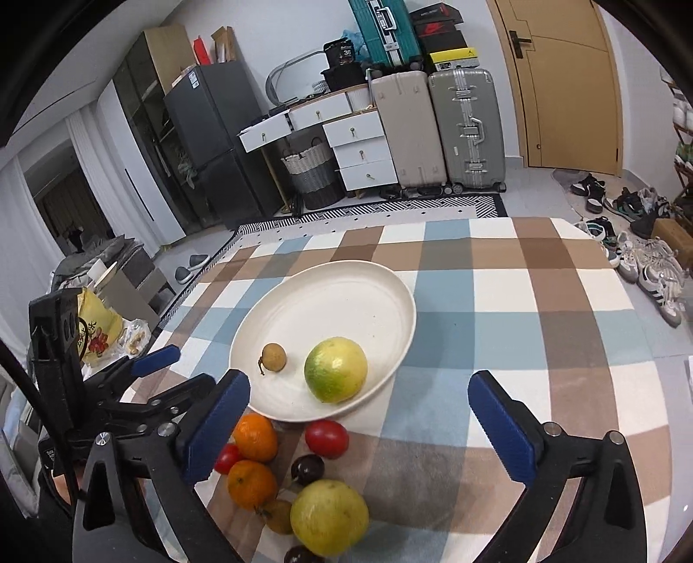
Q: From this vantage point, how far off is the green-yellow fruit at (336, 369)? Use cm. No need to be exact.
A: 19
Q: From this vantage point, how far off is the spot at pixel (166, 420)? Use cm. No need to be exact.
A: 12
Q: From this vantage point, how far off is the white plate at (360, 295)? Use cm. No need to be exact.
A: 30
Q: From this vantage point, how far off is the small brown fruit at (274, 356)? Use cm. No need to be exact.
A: 24
